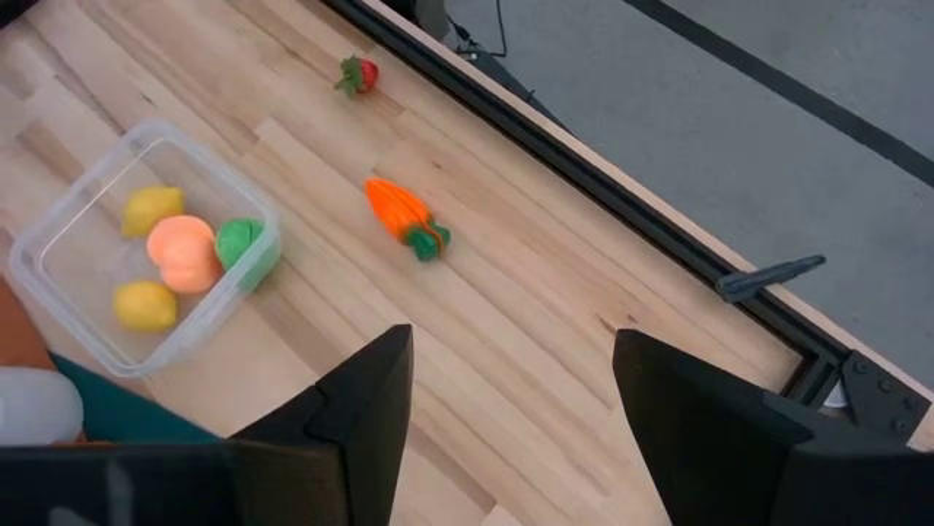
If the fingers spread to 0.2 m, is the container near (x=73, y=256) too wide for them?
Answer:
Nope.
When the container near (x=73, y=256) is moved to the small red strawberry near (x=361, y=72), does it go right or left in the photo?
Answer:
Right.
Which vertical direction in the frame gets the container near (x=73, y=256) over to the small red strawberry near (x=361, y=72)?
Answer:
Up.
